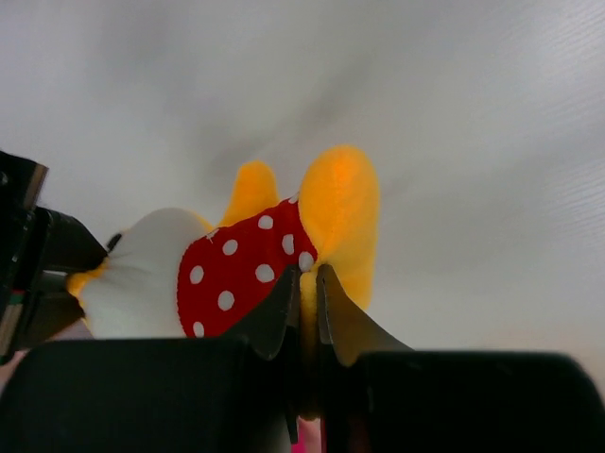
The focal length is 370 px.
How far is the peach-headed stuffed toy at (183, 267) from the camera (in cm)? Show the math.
True size ≈ 13.8 cm
Endpoints: (69, 289), (375, 232)
Size in the image = √((375 - 69)² + (289 - 232)²) = 311 px
Depth = focal length × true size / size in the image = 370 × 13.8 / 311 = 16.4 cm
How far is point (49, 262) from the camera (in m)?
0.143
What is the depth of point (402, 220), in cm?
30.8
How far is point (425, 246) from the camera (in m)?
0.311
